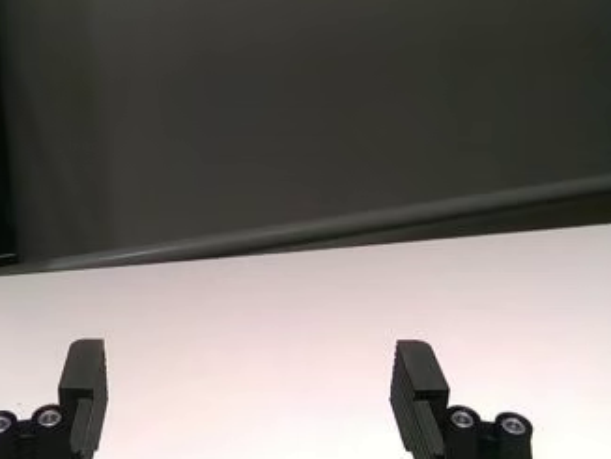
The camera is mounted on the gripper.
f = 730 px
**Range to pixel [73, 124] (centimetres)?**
83.5cm

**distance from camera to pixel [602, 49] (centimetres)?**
107.3cm

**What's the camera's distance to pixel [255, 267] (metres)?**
0.460m

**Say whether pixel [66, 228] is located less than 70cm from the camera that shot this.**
Nope

